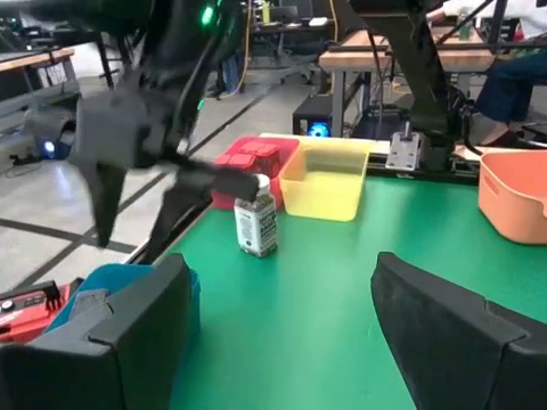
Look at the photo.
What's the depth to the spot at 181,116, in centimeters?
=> 25.4 cm
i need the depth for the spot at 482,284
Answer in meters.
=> 0.453 m
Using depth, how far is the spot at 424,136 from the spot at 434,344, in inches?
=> 26.4 in
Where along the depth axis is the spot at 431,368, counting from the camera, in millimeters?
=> 80 mm
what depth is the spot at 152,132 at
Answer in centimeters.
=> 24.5 cm
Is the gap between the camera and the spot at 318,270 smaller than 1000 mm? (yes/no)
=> yes
